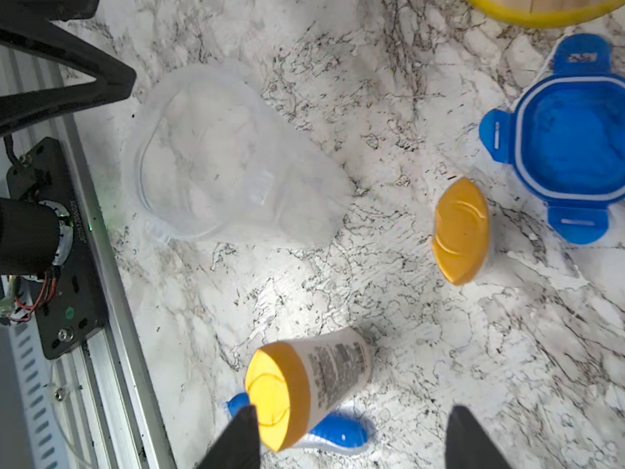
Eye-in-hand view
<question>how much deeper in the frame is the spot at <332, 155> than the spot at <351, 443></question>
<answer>approximately 4.3 cm</answer>
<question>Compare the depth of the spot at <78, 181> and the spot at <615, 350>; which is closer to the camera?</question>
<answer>the spot at <615, 350></answer>
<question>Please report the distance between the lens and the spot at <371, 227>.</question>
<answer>approximately 30.5 cm</answer>
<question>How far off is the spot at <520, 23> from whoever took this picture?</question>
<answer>approximately 26.9 cm</answer>
